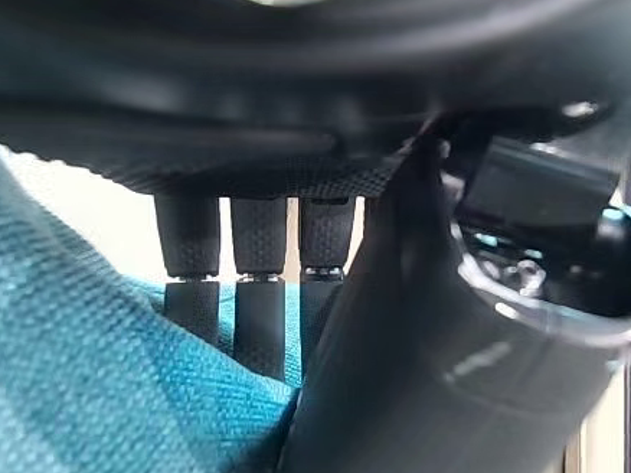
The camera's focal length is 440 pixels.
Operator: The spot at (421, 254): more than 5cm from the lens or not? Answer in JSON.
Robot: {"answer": true}
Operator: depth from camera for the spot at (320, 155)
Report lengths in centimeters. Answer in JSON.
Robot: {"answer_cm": 7.0}
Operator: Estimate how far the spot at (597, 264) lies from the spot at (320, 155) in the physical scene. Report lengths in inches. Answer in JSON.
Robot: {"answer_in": 1.7}
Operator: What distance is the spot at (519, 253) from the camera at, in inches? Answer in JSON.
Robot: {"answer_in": 2.5}
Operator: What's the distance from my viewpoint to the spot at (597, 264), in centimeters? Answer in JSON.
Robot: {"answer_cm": 6.3}
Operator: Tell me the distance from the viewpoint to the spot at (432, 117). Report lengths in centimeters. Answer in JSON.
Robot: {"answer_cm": 6.2}
